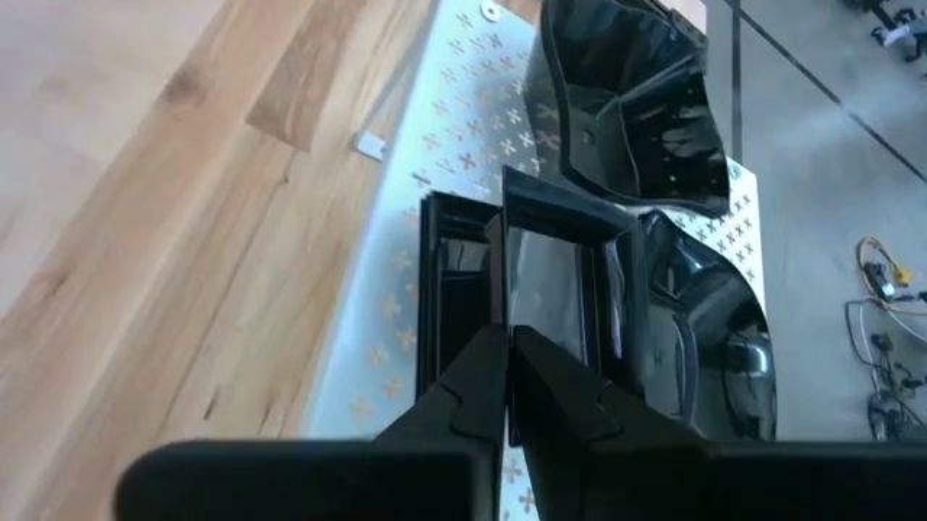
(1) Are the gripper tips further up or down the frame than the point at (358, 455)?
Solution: Up.
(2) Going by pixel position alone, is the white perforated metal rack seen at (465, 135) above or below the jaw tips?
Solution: Above.
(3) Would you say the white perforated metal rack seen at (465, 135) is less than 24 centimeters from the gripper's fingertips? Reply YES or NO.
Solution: YES.
